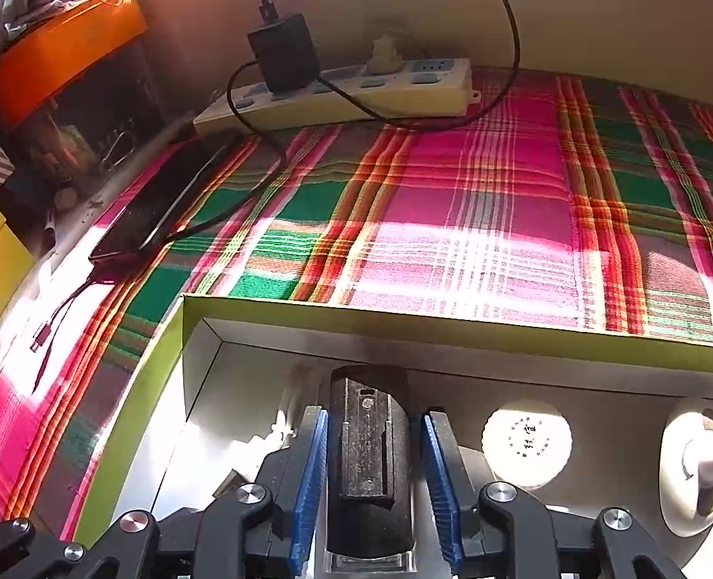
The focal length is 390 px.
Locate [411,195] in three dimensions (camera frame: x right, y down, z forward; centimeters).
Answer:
(3.0, -5.2, 21.0)

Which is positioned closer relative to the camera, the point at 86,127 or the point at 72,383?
the point at 72,383

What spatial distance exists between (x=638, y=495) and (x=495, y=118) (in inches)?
9.92

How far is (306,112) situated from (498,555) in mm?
317

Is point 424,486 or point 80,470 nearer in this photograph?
point 424,486

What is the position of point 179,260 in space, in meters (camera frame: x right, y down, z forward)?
(-0.111, -0.020, 0.227)

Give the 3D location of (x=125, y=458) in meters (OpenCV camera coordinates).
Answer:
(-0.087, 0.061, 0.117)

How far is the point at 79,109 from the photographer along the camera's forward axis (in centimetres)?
32.8

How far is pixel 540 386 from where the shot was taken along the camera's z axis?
12.2cm

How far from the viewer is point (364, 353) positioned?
0.138m

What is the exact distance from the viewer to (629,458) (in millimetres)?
97

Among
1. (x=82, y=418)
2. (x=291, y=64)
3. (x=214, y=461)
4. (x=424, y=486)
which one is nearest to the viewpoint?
(x=424, y=486)

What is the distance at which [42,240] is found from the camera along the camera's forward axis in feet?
1.099

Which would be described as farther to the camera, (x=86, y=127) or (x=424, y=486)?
(x=86, y=127)

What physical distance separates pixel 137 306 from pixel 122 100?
1.110 ft

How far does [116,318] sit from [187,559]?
0.629ft

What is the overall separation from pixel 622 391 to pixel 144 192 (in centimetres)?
34.5

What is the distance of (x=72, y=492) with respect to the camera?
13.9 centimetres

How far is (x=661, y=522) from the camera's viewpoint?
79mm

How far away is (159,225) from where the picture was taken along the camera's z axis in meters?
0.237

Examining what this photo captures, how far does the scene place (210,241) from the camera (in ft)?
0.759

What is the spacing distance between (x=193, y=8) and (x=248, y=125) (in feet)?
0.749

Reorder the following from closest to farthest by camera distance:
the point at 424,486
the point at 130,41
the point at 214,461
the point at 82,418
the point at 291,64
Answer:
the point at 424,486
the point at 214,461
the point at 82,418
the point at 291,64
the point at 130,41
